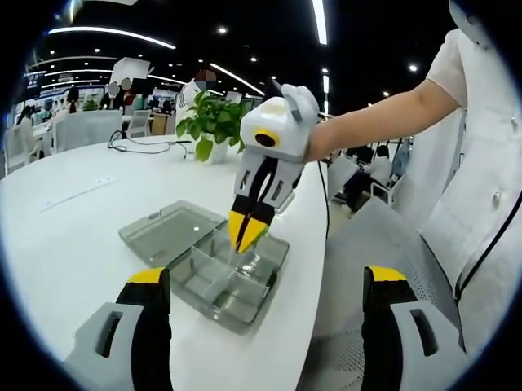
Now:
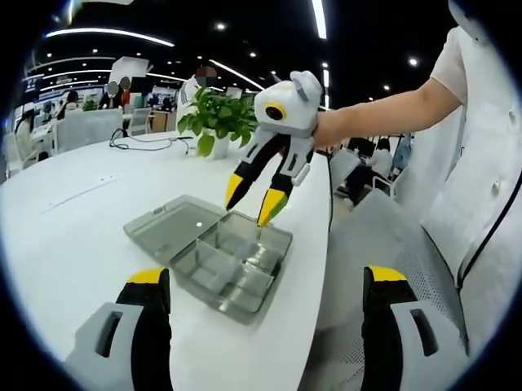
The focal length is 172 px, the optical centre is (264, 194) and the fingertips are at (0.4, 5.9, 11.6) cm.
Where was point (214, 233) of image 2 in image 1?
[209, 240]
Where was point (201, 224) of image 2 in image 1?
[198, 228]
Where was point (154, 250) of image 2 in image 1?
[149, 256]
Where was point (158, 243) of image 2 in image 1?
[154, 249]
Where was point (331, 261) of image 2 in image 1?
[328, 268]
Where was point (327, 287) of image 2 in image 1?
[324, 295]
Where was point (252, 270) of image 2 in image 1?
[247, 280]
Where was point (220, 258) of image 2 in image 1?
[215, 266]
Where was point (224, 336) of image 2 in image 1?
[219, 345]
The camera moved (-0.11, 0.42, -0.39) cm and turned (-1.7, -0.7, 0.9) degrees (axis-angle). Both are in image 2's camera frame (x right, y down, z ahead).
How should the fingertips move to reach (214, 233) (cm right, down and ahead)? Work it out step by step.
In image 1: (209, 240)
Lens distortion: small
Without the rotation = (209, 240) rotated by (1.7, 0.7, -0.9) degrees = (212, 235)
Parallax in x = 212 - 214 = -2 px, too small to triangulate
Depth by eye: about 25.5 cm
Right of the camera: about -7.9 cm
Down from the camera: about 6.1 cm
Offset = (right, down, depth) - fingertips = (-7.9, 6.1, 25.5) - (0.4, 5.9, 11.6) = (-8.3, 0.2, 13.9) cm
Is that point where the fingertips would close? no
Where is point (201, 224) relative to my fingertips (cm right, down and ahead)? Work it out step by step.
In image 1: (198, 228)
Lens distortion: small
Without the rotation = (198, 228) rotated by (1.7, 0.7, -0.9) degrees = (201, 224)
Parallax in x = 201 - 201 = 0 px, too small to triangulate
Depth by eye: about 27.2 cm
Right of the camera: about -10.7 cm
Down from the camera: about 5.1 cm
Offset = (right, down, depth) - fingertips = (-10.7, 5.1, 27.2) - (0.4, 5.9, 11.6) = (-11.1, -0.8, 15.6) cm
Is that point where the fingertips would close? no
